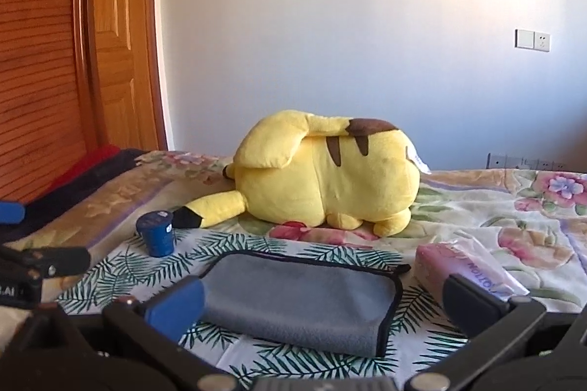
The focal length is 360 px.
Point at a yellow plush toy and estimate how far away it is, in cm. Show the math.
Location: (305, 168)
Edge pixels: (300, 221), (304, 113)
Size in pixels = √((304 - 300)² + (221 - 113)²) = 108 px
True size ≈ 21.6 cm
Depth = focal length × true size / size in pixels = 360 × 21.6 / 108 = 72.0 cm
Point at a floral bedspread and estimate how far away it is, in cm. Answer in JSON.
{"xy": [548, 226], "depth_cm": 68.1}
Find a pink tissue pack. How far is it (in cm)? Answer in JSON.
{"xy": [464, 256], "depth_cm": 47.3}
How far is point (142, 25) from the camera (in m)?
1.611
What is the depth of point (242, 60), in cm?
171.0
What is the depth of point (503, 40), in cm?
136.2
